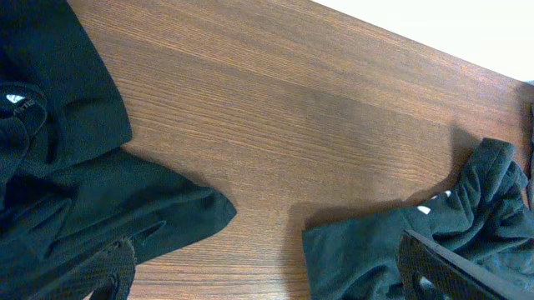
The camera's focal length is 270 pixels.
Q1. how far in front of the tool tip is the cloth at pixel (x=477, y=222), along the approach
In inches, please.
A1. roughly 9.4 inches

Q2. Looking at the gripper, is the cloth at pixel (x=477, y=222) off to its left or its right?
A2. right

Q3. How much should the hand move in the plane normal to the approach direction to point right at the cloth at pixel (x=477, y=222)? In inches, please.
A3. 12.2 inches to the right and 7.7 inches down

